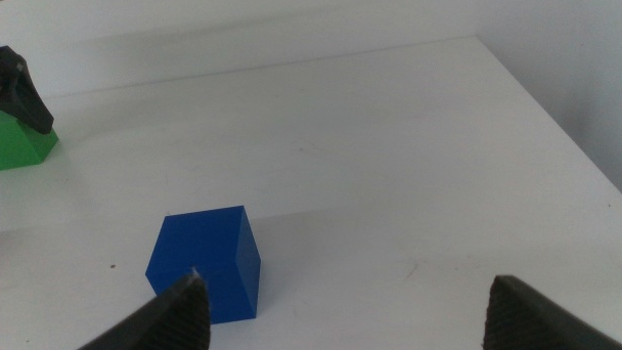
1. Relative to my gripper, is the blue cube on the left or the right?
left
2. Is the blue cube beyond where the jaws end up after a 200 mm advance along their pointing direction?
no
